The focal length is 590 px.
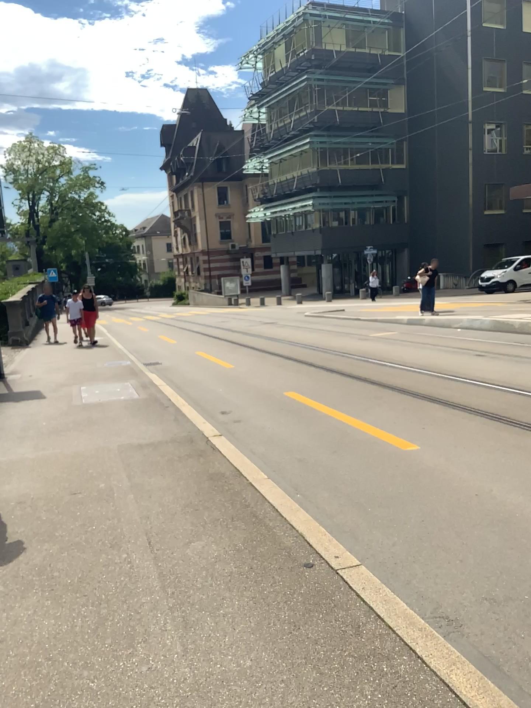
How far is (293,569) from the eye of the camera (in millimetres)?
2947

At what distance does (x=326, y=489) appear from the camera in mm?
4137

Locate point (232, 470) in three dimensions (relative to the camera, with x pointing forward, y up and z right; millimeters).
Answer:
(4477, -939, -243)

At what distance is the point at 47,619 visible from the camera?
2.61 metres

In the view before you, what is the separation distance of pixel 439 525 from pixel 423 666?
1380mm

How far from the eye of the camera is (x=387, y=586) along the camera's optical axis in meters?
2.87

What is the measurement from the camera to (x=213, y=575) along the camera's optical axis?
2928 millimetres

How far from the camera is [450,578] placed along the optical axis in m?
2.91

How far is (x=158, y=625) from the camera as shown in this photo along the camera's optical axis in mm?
2521

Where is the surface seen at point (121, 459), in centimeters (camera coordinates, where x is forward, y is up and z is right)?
(491, -94, -119)

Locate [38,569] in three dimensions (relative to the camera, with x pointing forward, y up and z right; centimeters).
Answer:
(306, -116, -117)

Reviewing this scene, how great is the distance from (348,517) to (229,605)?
1.22 meters

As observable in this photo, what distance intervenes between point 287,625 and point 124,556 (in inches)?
43.6

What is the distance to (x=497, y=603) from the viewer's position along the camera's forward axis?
2686 millimetres

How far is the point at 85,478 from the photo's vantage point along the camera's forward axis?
4488 mm
